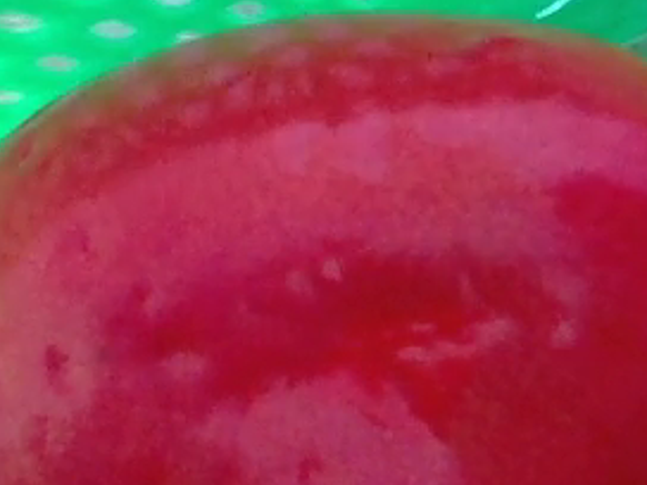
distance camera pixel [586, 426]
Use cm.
Along the camera's viewing axis, pixel [586, 426] is 6.6 cm out.
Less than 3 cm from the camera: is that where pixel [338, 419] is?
no
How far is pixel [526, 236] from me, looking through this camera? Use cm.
Pixel [526, 236] appears at a camera distance of 6.7 cm.
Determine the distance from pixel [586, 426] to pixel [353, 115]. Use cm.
Pixel [353, 115] lies at a distance from pixel [586, 426] of about 2.6 cm.
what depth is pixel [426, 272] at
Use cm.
In camera coordinates, pixel [426, 272] has a depth of 6.6 cm.
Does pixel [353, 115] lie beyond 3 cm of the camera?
yes
